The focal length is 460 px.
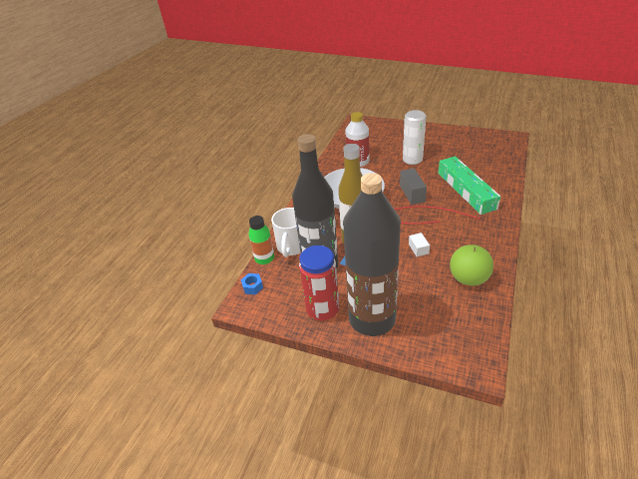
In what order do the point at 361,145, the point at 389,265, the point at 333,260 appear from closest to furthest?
the point at 389,265, the point at 333,260, the point at 361,145

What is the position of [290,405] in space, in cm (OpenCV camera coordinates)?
(-8.7, 51.0, 141.8)

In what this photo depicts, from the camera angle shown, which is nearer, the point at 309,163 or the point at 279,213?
the point at 309,163

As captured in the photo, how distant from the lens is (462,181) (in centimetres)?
109.1

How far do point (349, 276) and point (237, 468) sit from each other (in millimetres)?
830

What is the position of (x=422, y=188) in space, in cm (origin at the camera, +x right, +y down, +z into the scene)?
(24.1, -12.0, 107.7)

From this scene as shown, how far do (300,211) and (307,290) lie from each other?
14.6 cm

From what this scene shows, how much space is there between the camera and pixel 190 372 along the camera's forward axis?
153.4 centimetres

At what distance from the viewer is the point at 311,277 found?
78.5cm

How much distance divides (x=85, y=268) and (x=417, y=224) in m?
1.525

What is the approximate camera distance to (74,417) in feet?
4.746

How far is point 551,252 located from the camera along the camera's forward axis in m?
1.806

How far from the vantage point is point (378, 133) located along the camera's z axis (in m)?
1.368

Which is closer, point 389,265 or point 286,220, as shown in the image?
point 389,265

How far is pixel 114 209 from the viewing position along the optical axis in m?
2.264

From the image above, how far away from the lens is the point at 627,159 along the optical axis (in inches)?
87.69

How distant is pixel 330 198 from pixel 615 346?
120.3cm
